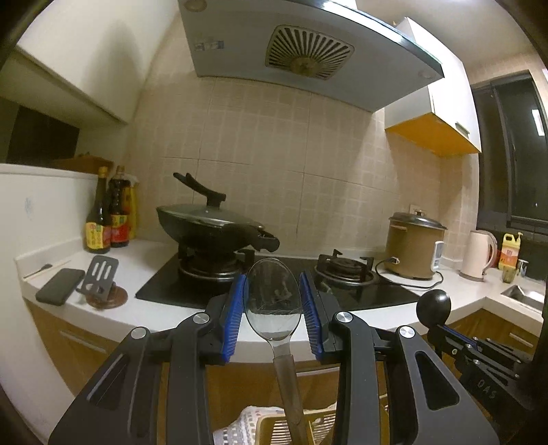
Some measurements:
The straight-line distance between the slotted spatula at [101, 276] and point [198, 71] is 0.850 m.
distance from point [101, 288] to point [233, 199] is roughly 0.617 m
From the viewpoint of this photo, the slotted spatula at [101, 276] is 0.272 m away.
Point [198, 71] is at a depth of 0.679 m.
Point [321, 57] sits 0.562 m from the camera.
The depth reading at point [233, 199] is 0.824 m.
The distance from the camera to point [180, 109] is 0.729 m.
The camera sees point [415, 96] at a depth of 0.655 m.
